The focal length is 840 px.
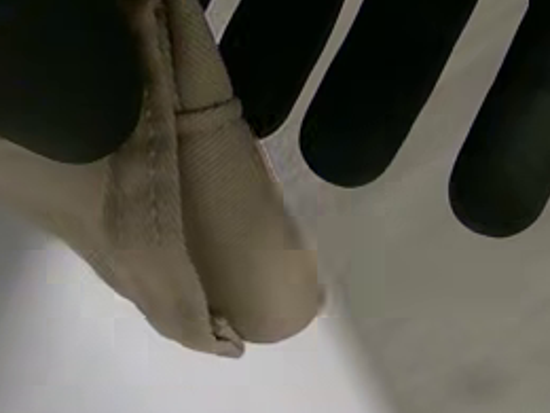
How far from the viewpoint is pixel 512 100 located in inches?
4.93

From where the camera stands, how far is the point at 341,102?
13.9cm

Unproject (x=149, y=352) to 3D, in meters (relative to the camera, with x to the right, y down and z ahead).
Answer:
(-0.058, 0.067, 0.384)

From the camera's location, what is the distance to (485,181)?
0.126 meters

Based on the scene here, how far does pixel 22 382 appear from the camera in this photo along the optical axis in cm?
30.1

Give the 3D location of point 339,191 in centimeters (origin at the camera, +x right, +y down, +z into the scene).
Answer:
(4.9, -1.1, 65.1)

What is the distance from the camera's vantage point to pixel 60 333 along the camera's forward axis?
1.102 feet

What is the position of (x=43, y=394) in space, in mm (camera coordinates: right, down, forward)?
(-87, 70, 308)

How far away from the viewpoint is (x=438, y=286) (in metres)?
0.608

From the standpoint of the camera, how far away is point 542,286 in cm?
57.6

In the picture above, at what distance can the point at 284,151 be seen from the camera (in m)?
0.675

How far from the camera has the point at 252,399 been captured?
445mm
